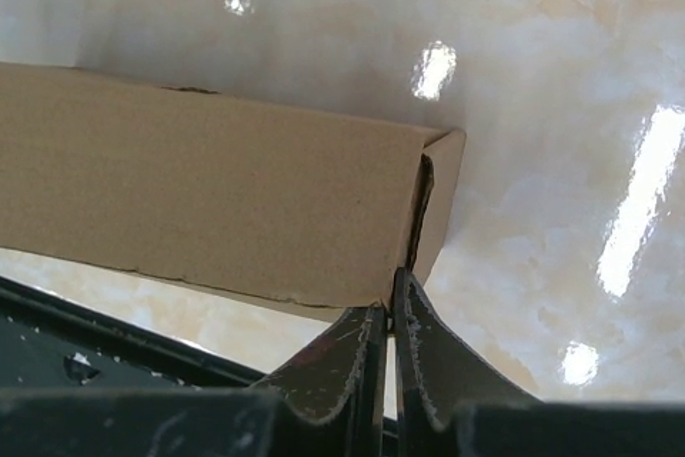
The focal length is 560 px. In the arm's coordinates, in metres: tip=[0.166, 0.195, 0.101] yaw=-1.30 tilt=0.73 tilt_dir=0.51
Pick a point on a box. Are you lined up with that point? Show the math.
Box: at (260, 203)
Where the gripper would land if lowered straight down: (431, 232)
Error right in the picture ≈ -0.030 m
Error up in the picture ≈ 0.023 m
Picture right, in the arm's axes = (cos(yaw), sin(yaw)) = (cos(-1.30), sin(-1.30)) = (0.267, -0.964)
Picture up, in the arm's axes = (-sin(yaw), cos(yaw)) = (0.964, 0.267)
Move = error right × picture right + error up × picture up = -0.030 × (0.267, -0.964) + 0.023 × (0.964, 0.267) = (0.014, 0.035) m
Target = tip + move = (0.166, 0.195) + (0.014, 0.035) = (0.180, 0.230) m
Distance to move = √(0.014² + 0.035²) = 0.038 m
Lined up (within 0.02 m)? 0.038 ≥ 0.02, so no
